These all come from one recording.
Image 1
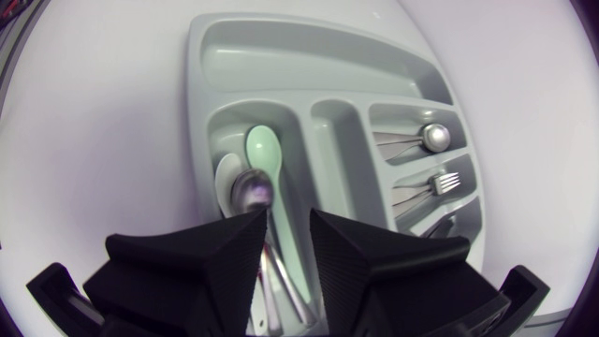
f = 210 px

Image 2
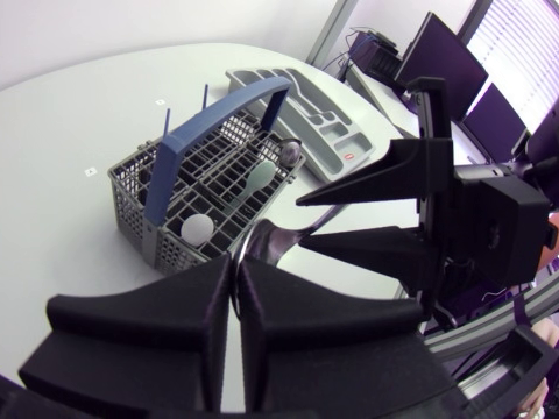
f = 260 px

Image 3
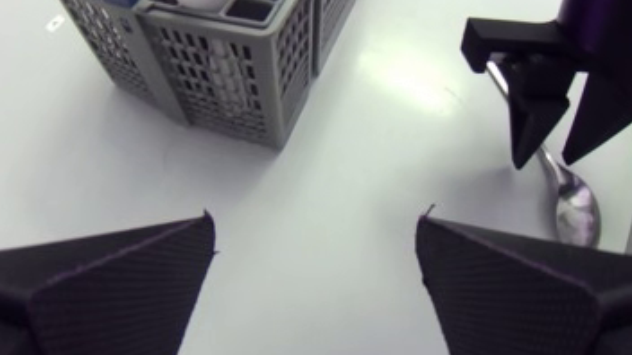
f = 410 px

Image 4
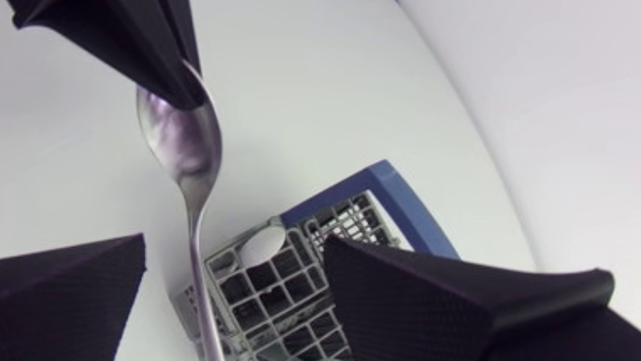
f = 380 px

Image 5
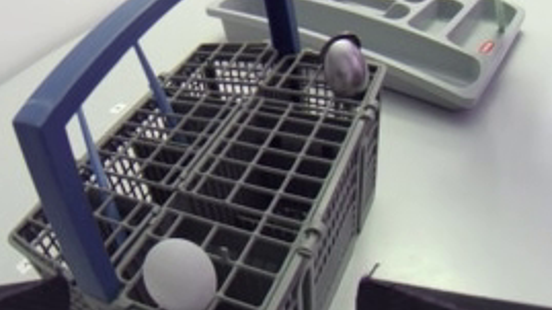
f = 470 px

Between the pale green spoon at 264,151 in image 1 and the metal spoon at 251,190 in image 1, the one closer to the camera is the metal spoon.
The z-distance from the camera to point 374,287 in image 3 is 23cm.
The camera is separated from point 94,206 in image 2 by 31cm.
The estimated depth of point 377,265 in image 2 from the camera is 14cm.
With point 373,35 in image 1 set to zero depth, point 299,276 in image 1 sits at -6cm.
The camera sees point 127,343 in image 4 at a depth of 26cm.
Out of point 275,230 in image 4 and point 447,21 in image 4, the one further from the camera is point 447,21 in image 4.
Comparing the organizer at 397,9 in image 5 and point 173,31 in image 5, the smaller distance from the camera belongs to the organizer at 397,9 in image 5.
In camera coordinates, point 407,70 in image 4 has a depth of 68cm.
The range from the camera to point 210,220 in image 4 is 35cm.
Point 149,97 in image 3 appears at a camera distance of 26cm.
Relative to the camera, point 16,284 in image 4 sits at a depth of 4cm.
